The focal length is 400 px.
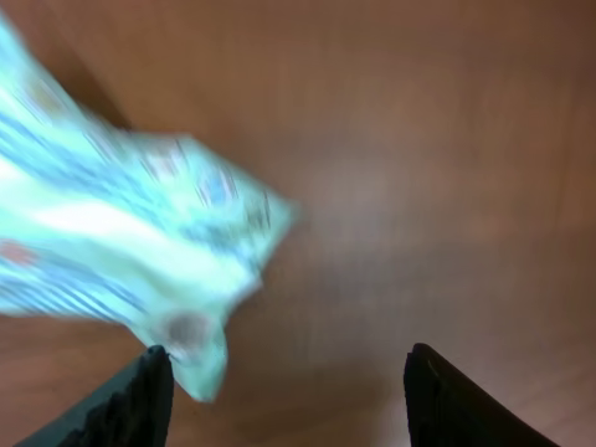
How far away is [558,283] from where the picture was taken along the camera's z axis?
11.38 inches

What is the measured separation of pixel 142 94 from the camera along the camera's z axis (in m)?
0.139

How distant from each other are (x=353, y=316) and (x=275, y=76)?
117 mm

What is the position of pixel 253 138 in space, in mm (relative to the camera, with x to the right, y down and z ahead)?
(-18, -34, 161)

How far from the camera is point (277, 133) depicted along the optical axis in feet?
0.545

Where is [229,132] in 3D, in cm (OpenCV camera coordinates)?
(-2.7, -3.5, 15.6)

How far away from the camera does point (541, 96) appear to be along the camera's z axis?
250 mm

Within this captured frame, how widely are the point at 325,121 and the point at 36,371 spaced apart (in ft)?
0.475

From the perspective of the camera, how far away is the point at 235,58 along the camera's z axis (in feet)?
0.503

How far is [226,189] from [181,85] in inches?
1.61

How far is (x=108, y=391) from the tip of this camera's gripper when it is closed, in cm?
4.0

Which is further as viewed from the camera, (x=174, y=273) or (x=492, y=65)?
(x=492, y=65)

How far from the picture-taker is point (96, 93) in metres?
0.132

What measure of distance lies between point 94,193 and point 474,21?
8.06 inches

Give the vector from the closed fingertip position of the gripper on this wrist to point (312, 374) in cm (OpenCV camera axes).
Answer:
(0.9, 3.8, 9.6)

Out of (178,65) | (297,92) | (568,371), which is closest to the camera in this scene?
(178,65)

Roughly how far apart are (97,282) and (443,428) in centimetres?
11.5

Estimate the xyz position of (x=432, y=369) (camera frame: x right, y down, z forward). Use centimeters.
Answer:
(2.6, 2.9, 7.9)

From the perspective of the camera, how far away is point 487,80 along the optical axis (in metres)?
0.224

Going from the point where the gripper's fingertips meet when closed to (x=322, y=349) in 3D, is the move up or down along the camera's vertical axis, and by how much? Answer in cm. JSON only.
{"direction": "down", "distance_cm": 2.6}

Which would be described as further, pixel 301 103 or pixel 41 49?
pixel 301 103

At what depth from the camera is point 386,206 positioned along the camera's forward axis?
20.0 centimetres

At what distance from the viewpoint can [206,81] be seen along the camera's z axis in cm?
14.9

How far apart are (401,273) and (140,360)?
0.155 m

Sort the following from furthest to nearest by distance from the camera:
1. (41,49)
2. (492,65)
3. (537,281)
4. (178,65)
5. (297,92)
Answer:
(537,281), (492,65), (297,92), (178,65), (41,49)

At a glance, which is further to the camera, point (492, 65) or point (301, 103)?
point (492, 65)

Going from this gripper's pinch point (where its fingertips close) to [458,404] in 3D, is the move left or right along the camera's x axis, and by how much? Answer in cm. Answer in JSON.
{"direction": "right", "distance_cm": 2.9}
